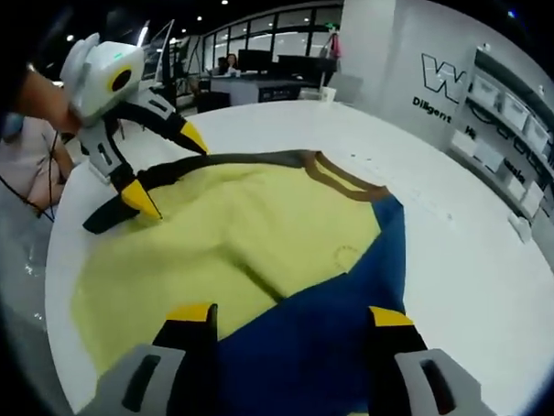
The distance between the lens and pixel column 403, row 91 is 1664 millimeters.
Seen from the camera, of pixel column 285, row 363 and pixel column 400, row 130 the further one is pixel column 400, row 130.
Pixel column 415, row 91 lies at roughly 1550 millimeters from the camera.
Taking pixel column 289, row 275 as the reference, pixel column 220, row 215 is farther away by 39 millimeters.
